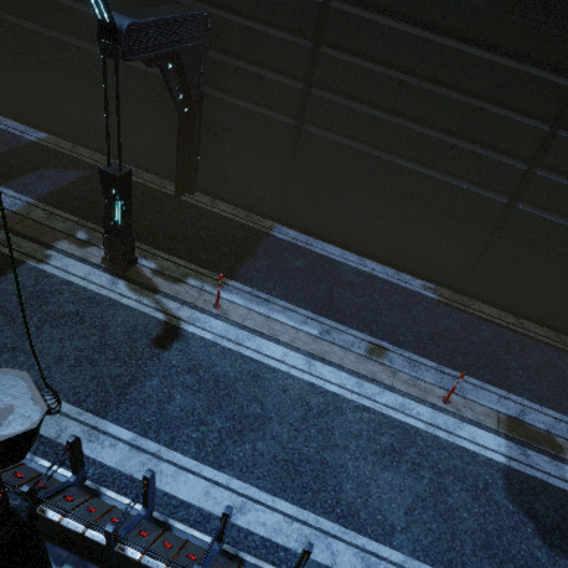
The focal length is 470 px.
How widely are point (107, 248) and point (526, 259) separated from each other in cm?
1095

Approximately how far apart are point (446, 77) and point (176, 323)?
27.7 ft

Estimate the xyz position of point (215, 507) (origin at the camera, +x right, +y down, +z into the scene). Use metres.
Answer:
(-1.12, 3.64, 7.34)

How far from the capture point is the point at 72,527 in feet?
19.8

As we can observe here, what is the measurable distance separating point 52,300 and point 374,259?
8930 mm

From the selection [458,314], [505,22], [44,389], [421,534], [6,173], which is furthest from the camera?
[6,173]

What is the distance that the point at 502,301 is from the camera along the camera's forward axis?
13744 mm

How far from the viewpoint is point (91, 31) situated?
14.1m

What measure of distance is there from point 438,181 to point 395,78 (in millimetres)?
2724

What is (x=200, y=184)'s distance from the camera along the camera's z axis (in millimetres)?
15561

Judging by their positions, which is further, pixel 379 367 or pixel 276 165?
pixel 276 165

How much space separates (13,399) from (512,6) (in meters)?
12.0

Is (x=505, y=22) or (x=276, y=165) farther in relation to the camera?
(x=276, y=165)

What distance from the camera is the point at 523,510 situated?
835 cm

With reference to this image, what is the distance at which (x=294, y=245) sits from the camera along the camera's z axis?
14.2 metres

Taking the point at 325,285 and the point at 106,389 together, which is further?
the point at 325,285

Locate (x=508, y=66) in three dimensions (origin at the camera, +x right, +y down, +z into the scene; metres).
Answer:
(5.03, -4.77, 10.82)

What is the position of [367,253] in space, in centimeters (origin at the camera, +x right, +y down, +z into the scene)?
(261, -89, 1459)

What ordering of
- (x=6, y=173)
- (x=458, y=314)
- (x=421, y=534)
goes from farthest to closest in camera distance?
(x=6, y=173)
(x=458, y=314)
(x=421, y=534)

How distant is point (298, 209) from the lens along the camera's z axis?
1472 cm

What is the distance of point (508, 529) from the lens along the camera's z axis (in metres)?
7.97

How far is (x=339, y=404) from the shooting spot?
9.59m

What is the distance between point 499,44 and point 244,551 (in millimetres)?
11566
